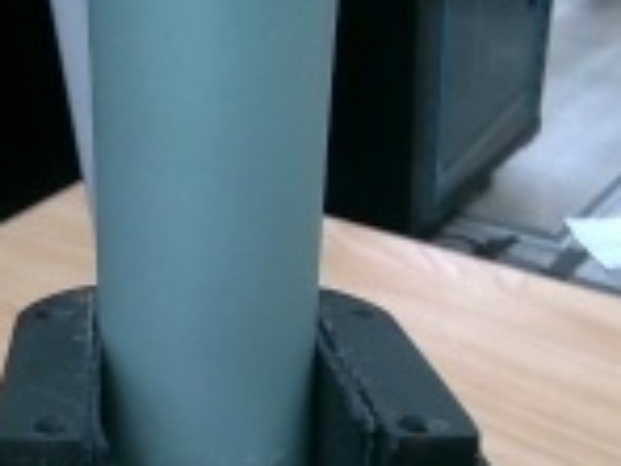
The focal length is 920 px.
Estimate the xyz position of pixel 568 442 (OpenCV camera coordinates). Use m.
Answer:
(0.113, 0.094, 0.422)

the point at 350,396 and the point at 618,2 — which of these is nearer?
the point at 350,396

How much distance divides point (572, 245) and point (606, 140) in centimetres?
49.5

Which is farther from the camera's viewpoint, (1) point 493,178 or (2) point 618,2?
(2) point 618,2

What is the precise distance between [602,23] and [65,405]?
3088mm

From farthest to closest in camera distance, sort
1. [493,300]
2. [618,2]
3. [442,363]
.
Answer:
[618,2], [493,300], [442,363]

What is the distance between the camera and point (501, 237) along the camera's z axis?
190.3 centimetres

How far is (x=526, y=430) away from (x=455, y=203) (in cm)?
153.6

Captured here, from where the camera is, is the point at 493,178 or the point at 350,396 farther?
the point at 493,178

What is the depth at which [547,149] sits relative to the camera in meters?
2.238

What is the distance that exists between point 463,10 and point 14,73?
80.8cm

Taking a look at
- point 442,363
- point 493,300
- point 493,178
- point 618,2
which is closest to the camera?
point 442,363

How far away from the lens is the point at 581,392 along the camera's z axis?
0.454m

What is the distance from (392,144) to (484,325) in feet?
3.757

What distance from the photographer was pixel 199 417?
0.086m

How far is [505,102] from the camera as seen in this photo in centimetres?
208.9

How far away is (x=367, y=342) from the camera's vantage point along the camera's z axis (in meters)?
0.094

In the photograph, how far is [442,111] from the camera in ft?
5.768

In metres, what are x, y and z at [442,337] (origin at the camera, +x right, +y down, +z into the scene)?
(0.067, 0.056, 0.495)

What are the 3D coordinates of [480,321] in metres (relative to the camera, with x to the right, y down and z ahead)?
(0.088, 0.048, 0.507)

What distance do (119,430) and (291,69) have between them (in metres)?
0.038

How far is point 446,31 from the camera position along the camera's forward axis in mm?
1654

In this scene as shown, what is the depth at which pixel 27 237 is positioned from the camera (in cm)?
61.8
